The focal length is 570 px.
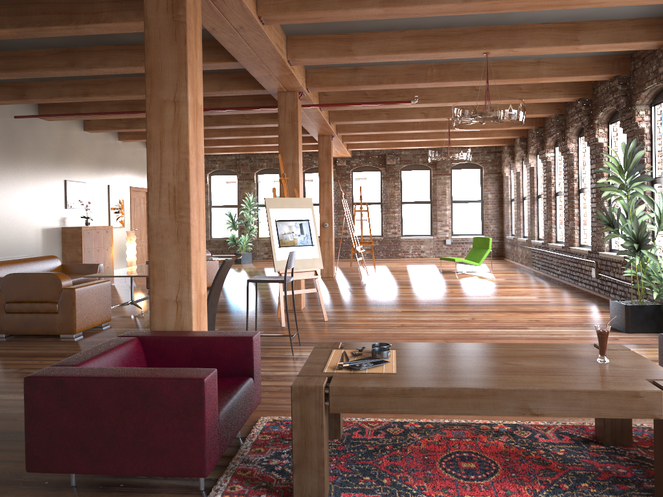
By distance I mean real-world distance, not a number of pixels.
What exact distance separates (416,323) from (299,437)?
451 cm

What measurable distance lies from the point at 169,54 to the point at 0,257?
22.8ft

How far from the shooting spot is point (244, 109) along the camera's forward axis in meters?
8.97

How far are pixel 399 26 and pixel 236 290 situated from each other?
5.86 m

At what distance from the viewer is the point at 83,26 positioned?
5.34m

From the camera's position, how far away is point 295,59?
6.60 meters

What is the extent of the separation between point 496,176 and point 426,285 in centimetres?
730

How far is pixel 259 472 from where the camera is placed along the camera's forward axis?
9.47ft

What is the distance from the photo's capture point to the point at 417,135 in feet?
44.9

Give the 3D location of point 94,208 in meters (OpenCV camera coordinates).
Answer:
(-4.90, -0.29, 11.85)

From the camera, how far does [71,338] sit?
6420 mm

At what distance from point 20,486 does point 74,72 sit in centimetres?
546

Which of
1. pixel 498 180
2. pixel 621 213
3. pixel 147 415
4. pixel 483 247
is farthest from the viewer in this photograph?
pixel 498 180

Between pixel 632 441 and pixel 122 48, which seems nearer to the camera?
pixel 632 441

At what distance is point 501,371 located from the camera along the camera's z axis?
2.74 meters

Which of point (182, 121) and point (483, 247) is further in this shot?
point (483, 247)

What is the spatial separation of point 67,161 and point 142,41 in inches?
204

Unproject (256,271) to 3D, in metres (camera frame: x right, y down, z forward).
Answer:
(-1.87, 1.22, 14.18)

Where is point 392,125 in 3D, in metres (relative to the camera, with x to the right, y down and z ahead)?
(1.30, -2.07, 12.29)

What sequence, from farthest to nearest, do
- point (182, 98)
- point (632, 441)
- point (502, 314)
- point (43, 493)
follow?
1. point (502, 314)
2. point (182, 98)
3. point (632, 441)
4. point (43, 493)

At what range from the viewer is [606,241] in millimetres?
8932

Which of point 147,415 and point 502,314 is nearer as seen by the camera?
point 147,415

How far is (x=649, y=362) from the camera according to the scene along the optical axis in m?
2.86
